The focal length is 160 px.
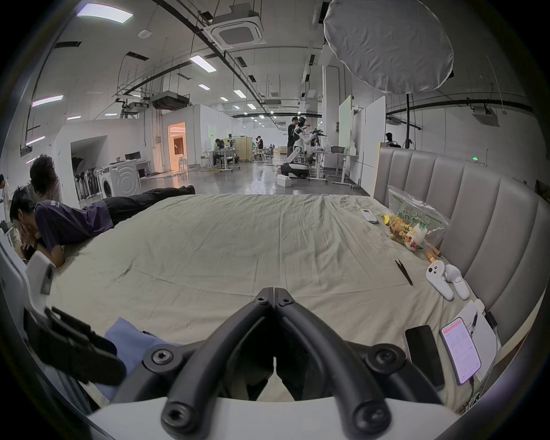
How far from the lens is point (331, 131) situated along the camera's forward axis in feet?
15.812

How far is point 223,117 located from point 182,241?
7.932 meters

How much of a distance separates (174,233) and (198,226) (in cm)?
10.4

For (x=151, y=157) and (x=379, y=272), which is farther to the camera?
(x=151, y=157)

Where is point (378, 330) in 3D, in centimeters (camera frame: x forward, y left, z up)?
(22.6, -20.0, -21.3)

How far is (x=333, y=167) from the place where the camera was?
16.971ft

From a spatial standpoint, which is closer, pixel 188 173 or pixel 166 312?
pixel 166 312

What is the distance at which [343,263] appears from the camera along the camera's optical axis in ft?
1.369

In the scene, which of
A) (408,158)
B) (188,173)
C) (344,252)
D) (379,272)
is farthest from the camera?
(188,173)

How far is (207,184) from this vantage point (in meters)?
3.811

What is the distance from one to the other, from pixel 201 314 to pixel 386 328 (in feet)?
1.229

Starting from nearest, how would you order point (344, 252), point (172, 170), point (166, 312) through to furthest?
point (166, 312) < point (344, 252) < point (172, 170)

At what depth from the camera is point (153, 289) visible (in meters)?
0.306

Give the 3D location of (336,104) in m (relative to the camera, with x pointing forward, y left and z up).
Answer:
(4.493, -2.134, 4.065)

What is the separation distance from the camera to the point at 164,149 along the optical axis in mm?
5958

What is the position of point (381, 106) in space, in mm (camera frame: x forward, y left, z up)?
(1782, -1682, 1797)

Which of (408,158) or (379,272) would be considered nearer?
(379,272)

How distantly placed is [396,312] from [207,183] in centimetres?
422.0

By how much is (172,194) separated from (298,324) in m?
1.368

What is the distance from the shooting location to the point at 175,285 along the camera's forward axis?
33.1cm

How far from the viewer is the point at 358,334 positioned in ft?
0.749

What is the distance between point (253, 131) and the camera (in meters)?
6.570

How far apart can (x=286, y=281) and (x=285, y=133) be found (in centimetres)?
720.0
